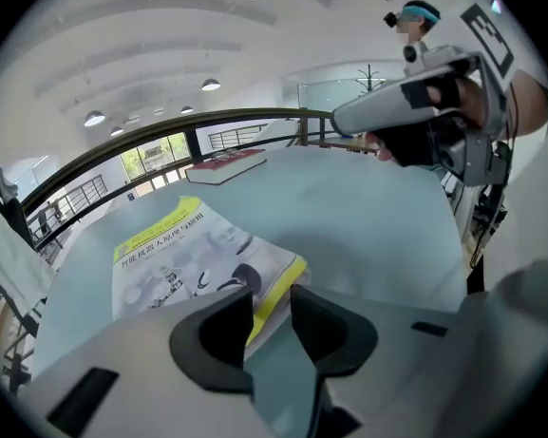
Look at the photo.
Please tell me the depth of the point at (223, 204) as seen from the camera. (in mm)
289
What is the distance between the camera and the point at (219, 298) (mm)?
73
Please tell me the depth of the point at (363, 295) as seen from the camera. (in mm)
116
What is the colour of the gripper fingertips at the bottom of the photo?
The gripper fingertips are black.
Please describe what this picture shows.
A gripper with black fingertips is positioned at the edge of a book with yellow bands on its cover, lying on a pale blue-grey table, while a person wearing headgear holds another device at the right.
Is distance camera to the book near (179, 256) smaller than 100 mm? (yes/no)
no
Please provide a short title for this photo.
Gripper Reaching for a Book
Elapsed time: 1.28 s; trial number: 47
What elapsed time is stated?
1.28 s
